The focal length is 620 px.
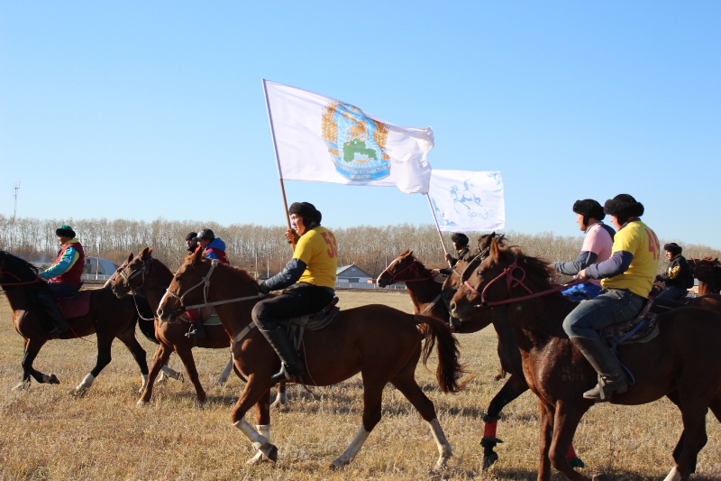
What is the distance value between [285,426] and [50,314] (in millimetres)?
5212

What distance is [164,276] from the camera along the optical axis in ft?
35.1

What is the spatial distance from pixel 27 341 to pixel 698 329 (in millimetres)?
10516

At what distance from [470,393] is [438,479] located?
15.2 ft

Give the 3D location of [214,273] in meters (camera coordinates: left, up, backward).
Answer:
(1.74, -0.40, -7.45)

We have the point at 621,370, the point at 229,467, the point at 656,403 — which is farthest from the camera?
the point at 656,403

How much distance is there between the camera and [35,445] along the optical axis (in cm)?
704

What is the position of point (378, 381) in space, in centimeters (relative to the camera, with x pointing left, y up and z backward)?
(-20, -158, -701)

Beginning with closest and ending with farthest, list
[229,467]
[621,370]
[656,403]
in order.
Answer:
[621,370] → [229,467] → [656,403]

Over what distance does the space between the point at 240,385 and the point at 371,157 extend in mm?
4941

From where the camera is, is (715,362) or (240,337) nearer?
(715,362)

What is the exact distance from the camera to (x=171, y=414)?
29.4 feet

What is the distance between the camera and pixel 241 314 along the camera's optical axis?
7281 millimetres

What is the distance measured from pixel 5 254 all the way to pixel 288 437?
6803mm

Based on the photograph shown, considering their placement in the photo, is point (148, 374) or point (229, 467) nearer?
point (229, 467)

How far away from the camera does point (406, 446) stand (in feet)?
25.0

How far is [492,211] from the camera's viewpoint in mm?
15172

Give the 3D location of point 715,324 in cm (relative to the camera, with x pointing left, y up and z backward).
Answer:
(-345, -82, -605)

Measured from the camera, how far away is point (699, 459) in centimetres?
733

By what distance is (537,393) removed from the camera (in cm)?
602

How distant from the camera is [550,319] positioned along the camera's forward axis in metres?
5.95

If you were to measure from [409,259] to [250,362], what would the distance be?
539cm
